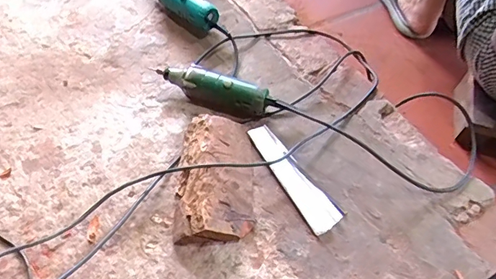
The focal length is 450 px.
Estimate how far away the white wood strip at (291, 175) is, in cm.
72.4
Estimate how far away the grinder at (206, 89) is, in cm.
79.6
